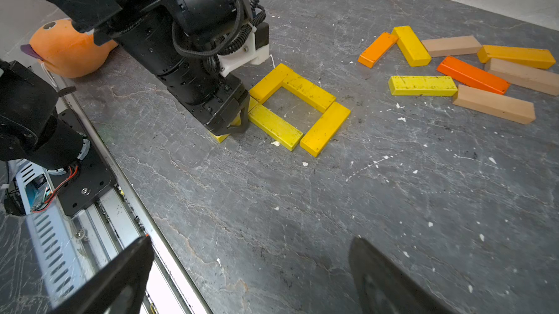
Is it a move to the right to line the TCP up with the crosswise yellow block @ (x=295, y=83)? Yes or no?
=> yes
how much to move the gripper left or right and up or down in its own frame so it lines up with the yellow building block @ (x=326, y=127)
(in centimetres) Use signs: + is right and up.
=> (10.6, -5.3)
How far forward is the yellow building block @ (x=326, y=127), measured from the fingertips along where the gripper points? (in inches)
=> 8.6
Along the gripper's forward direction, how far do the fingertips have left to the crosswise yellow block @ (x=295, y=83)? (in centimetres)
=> 29.6
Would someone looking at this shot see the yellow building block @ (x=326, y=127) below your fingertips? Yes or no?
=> no
